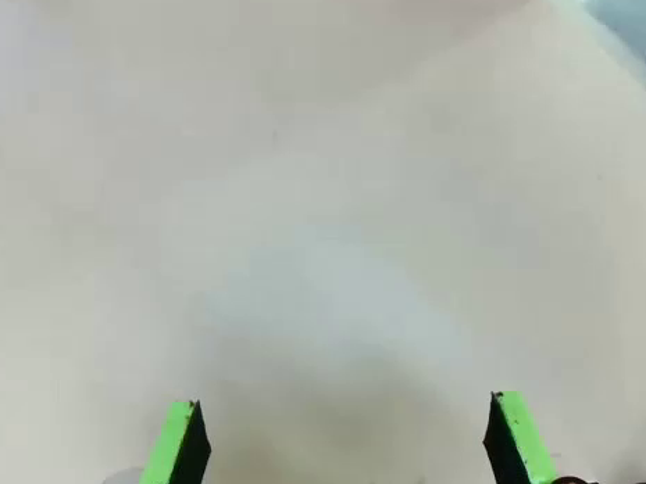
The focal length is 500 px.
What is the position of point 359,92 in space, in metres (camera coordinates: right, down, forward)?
(0.020, -0.084, 0.273)

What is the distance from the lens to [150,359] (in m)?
0.235

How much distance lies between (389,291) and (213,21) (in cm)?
18.2

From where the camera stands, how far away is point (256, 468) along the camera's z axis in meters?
0.233

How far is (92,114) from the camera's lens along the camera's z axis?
0.827 feet

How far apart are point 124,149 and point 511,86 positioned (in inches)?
8.99

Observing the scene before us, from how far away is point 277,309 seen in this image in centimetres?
24.8

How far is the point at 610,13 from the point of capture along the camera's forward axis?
1.387 metres

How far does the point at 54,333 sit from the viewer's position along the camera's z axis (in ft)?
0.755

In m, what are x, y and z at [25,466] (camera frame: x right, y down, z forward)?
(-0.157, 0.116, 0.215)

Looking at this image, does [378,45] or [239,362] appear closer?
[239,362]

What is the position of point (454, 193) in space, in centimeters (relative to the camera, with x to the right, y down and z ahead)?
(7.2, -2.7, 27.1)

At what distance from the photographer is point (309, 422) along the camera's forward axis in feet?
0.788

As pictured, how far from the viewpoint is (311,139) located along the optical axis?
0.265 meters

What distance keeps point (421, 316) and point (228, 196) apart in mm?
117

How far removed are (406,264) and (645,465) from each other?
0.215 meters

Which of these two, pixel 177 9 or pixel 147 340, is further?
pixel 177 9

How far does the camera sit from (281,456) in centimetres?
23.5

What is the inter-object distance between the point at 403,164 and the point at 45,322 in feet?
0.678

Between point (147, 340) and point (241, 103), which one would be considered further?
point (241, 103)

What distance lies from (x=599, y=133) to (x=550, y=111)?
0.039m
